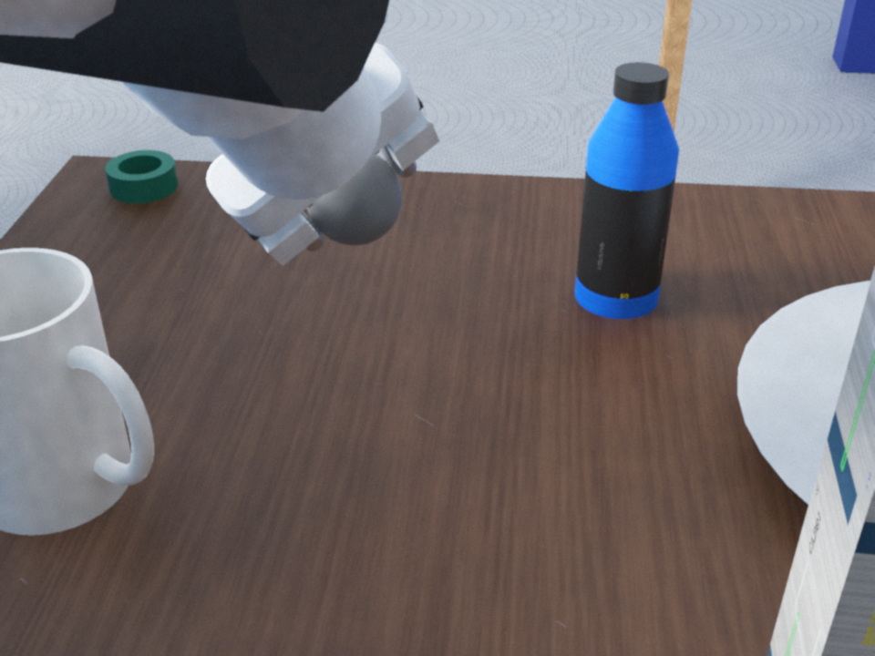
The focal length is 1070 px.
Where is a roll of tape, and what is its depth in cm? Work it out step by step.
Position in the image: (141, 176)
Edges: (107, 183), (175, 170)
Size in the image = √((175 − 107)² + (183 − 170)²) = 69 px
True size ≈ 4.9 cm
Depth = focal length × true size ÷ size in the image = 1070 × 4.9 ÷ 69 = 76.0 cm
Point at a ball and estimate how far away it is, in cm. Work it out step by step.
Position in the image: (360, 205)
Edges: (326, 236), (397, 180)
Size in the image = √((397 − 326)² + (236 − 180)²) = 90 px
True size ≈ 4.0 cm
Depth = focal length × true size ÷ size in the image = 1070 × 4.0 ÷ 90 = 47.6 cm
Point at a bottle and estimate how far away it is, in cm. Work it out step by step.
Position in the image: (627, 197)
Edges: (612, 317), (644, 62)
Size in the image = √((644 − 612)² + (317 − 62)²) = 257 px
True size ≈ 15.5 cm
Depth = focal length × true size ÷ size in the image = 1070 × 15.5 ÷ 257 = 64.5 cm
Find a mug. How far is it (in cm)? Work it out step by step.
Position in the image: (61, 399)
Edges: (77, 259), (77, 526)
Size in the image = 526 − 259 = 267 px
True size ≈ 12.9 cm
Depth = focal length × true size ÷ size in the image = 1070 × 12.9 ÷ 267 = 51.7 cm
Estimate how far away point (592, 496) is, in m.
0.534
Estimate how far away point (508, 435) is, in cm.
57.2
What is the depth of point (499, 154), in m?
2.500
